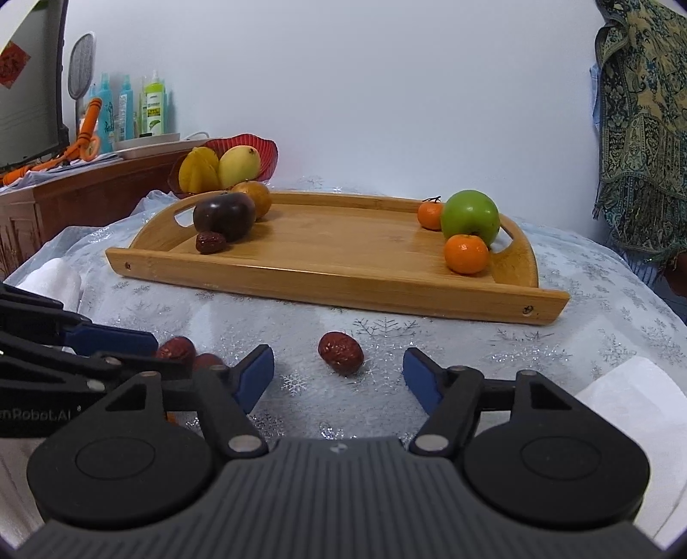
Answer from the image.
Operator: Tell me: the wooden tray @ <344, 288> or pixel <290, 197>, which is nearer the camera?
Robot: The wooden tray @ <344, 288> is closer to the camera.
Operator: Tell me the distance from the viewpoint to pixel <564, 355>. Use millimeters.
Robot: Looks like 163 mm.
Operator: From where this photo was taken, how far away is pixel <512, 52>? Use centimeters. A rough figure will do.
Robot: 48 cm or so.
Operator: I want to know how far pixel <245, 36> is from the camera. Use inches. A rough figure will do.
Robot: 25 in.
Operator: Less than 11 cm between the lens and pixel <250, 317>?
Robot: No
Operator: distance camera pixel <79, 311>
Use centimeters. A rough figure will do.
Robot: Somewhere near 20 cm.
